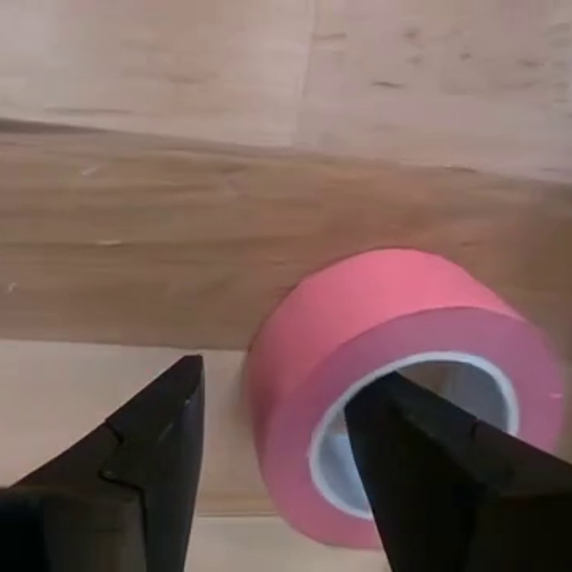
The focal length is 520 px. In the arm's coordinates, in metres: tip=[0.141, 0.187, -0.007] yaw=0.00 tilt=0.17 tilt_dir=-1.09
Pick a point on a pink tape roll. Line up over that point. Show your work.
Pink tape roll: at (393, 310)
Spot straight below the gripper: (280, 377)
Offset right in the picture ~ 0.020 m
Offset up in the picture ~ 0.018 m
Picture right, in the arm's axes = (cos(yaw), sin(yaw)) = (cos(0.00), sin(0.00)) = (1.000, 0.000)
Picture up, in the arm's axes = (-sin(yaw), cos(yaw)) = (0.000, 1.000)
Move = offset right * picture right + offset up * picture up = 0.020 * (1.000, 0.000) + 0.018 * (0.000, 1.000) = (0.020, 0.018) m
Goal = tip + move = (0.141, 0.187) + (0.020, 0.018) = (0.161, 0.205) m
Distance to move = sqrt(0.020**2 + 0.018**2) = 0.027 m
Lined up before moving (within 0.02 m)? 0.027 >= 0.02, so no
